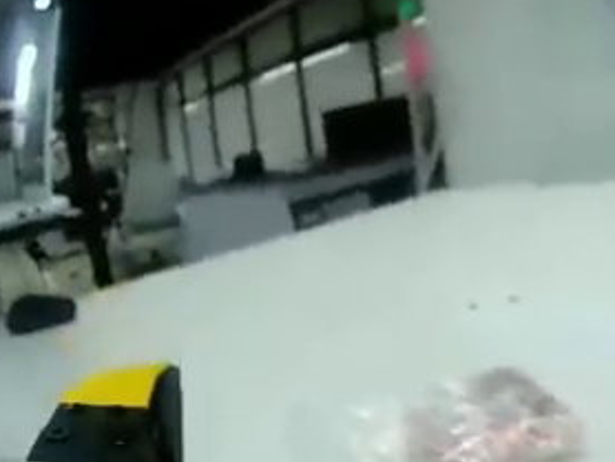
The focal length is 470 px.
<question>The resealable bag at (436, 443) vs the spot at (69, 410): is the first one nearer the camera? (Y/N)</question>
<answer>N.</answer>
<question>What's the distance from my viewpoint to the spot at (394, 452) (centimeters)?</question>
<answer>Around 21.8cm.</answer>
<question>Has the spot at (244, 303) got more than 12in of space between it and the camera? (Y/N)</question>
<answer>Y.</answer>
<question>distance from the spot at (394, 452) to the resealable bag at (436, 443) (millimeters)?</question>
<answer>Around 24mm.</answer>
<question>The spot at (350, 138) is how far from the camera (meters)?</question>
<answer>Around 3.180m.</answer>
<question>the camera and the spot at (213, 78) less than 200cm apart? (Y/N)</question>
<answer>N.</answer>
